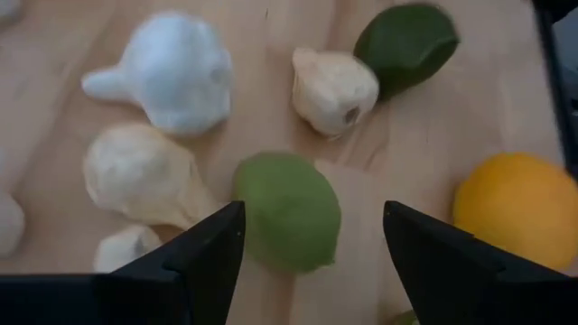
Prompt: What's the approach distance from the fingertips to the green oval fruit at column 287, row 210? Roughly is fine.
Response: 14 mm

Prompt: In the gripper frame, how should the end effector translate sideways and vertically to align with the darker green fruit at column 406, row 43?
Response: right by 55 mm and up by 64 mm

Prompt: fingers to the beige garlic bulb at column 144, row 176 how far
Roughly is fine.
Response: 82 mm

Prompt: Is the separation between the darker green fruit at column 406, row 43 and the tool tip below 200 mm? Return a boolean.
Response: true

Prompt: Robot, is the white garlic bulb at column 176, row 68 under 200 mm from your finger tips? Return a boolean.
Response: true

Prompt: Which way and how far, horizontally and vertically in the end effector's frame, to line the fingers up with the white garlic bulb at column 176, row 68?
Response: left by 58 mm and up by 52 mm

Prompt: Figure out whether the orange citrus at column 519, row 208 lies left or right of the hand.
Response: right

